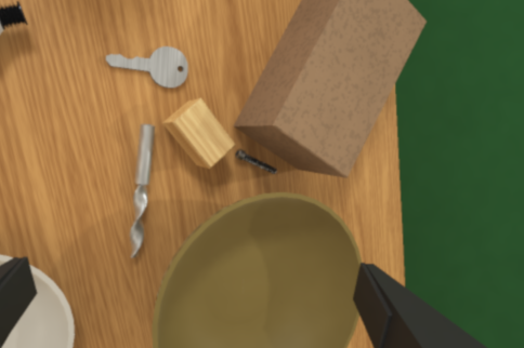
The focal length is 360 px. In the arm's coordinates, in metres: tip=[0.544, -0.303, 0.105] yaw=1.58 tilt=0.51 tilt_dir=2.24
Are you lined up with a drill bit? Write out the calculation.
Drill bit: at (142, 184)
Where the gripper would land: (131, 204)
Error right in the picture ≈ 0.005 m
Error up in the picture ≈ 0.014 m
Picture right, in the arm's axes = (cos(yaw), sin(yaw)) = (cos(1.58), sin(1.58)) = (-0.009, 1.000)
Picture up, in the arm's axes = (-sin(yaw), cos(yaw)) = (-1.000, -0.009)
Move = error right × picture right + error up × picture up = 0.005 × (-0.009, 1.000) + 0.014 × (-1.000, -0.009) = (-0.014, 0.005) m
Goal = tip + move = (0.544, -0.303) + (-0.014, 0.005) = (0.530, -0.298) m
Length of the move = √((-0.014)² + 0.005²) = 0.015 m
Lined up (within 0.02 m)? 0.015 < 0.02, so yes
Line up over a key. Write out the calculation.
Key: at (156, 66)
Where the gripper would land: (131, 204)
Error right in the picture ≈ 0.016 m
Error up in the picture ≈ 0.087 m
Picture right, in the arm's axes = (cos(yaw), sin(yaw)) = (cos(1.58), sin(1.58)) = (-0.009, 1.000)
Picture up, in the arm's axes = (-sin(yaw), cos(yaw)) = (-1.000, -0.009)
Move = error right × picture right + error up × picture up = 0.016 × (-0.009, 1.000) + 0.087 × (-1.000, -0.009) = (-0.087, 0.015) m
Goal = tip + move = (0.544, -0.303) + (-0.087, 0.015) = (0.457, -0.288) m
Length of the move = √((-0.087)² + 0.015²) = 0.088 m
Lined up already (within 0.02 m)? 0.088 ≥ 0.02, so no
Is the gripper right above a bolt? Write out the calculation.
Bolt: at (254, 161)
Where the gripper would land: (131, 204)
Error right in the picture ≈ 0.086 m
Error up in the picture ≈ 0.026 m
Picture right, in the arm's axes = (cos(yaw), sin(yaw)) = (cos(1.58), sin(1.58)) = (-0.009, 1.000)
Picture up, in the arm's axes = (-sin(yaw), cos(yaw)) = (-1.000, -0.009)
Move = error right × picture right + error up × picture up = 0.086 × (-0.009, 1.000) + 0.026 × (-1.000, -0.009) = (-0.027, 0.086) m
Goal = tip + move = (0.544, -0.303) + (-0.027, 0.086) = (0.517, -0.217) m
Length of the move = √((-0.027)² + 0.086²) = 0.090 m
Lined up (within 0.02 m)? 0.090 ≥ 0.02, so no
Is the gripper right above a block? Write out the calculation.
Block: at (199, 133)
Where the gripper would land: (131, 204)
Error right in the picture ≈ 0.036 m
Error up in the picture ≈ 0.046 m
Picture right, in the arm's axes = (cos(yaw), sin(yaw)) = (cos(1.58), sin(1.58)) = (-0.009, 1.000)
Picture up, in the arm's axes = (-sin(yaw), cos(yaw)) = (-1.000, -0.009)
Move = error right × picture right + error up × picture up = 0.036 × (-0.009, 1.000) + 0.046 × (-1.000, -0.009) = (-0.046, 0.036) m
Goal = tip + move = (0.544, -0.303) + (-0.046, 0.036) = (0.498, -0.267) m
Length of the move = √((-0.046)² + 0.036²) = 0.058 m
Lined up (within 0.02 m)? 0.058 ≥ 0.02, so no
